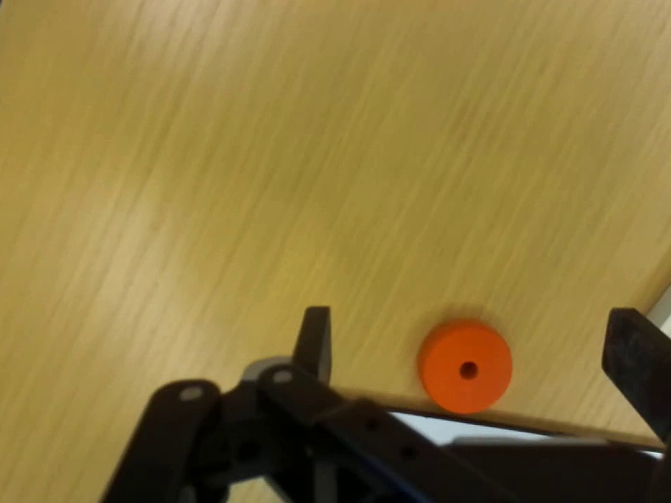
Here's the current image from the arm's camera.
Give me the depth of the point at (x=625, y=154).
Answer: It's about 19.0 centimeters away.
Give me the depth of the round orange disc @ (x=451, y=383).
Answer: It's about 19.7 centimeters away.
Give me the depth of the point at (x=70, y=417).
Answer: It's about 20.8 centimeters away.
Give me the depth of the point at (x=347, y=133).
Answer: It's about 18.7 centimeters away.
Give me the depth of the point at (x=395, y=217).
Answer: It's about 19.4 centimeters away.
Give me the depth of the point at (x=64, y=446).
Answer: It's about 21.0 centimeters away.
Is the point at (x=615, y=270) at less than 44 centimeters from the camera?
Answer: Yes.
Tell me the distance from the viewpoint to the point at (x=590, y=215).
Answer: Depth: 19.5 centimeters.
